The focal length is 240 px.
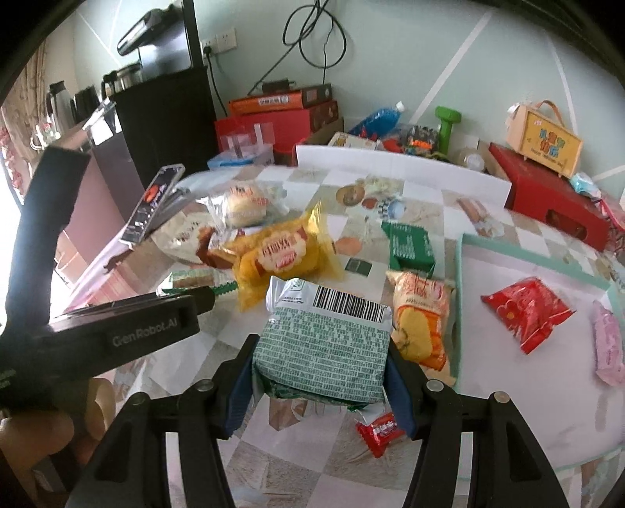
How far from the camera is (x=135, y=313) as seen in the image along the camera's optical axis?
0.074 meters

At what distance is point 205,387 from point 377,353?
7.1 centimetres

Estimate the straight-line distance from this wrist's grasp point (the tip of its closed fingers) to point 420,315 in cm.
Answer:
7.5

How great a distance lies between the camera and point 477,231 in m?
0.262

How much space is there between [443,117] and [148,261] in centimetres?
68.3

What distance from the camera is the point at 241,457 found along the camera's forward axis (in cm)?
12.8

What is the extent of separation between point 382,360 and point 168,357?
0.631 ft

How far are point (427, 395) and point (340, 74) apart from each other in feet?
2.470

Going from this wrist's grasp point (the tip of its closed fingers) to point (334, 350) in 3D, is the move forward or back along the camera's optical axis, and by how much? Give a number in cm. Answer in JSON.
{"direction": "back", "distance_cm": 3.2}

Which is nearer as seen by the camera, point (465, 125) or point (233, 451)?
point (233, 451)

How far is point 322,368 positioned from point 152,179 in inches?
24.56

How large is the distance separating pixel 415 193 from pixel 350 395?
0.316m

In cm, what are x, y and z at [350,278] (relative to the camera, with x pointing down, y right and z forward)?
(0.3, 3.3, 23.3)

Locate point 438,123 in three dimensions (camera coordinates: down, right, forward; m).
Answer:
(-0.422, 0.339, 0.506)

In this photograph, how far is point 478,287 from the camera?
0.678 feet

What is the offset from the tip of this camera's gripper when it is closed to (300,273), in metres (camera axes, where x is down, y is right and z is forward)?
(-0.038, -0.015, 0.089)

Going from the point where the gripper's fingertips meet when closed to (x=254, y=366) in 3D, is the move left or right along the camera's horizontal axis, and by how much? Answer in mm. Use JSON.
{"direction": "left", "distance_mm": 27}

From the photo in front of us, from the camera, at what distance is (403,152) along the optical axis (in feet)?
1.525

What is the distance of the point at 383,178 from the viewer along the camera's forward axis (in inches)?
13.85

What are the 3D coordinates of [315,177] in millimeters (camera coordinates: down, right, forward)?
(-160, -2, 367)

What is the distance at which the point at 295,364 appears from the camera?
0.307 feet

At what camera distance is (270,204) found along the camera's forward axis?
0.286 metres

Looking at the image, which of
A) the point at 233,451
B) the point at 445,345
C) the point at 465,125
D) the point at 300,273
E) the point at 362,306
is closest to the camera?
the point at 362,306

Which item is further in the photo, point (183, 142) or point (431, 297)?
point (183, 142)

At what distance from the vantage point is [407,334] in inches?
5.68

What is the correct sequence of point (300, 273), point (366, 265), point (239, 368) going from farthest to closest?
point (366, 265) > point (300, 273) > point (239, 368)

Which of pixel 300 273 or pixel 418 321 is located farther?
pixel 300 273
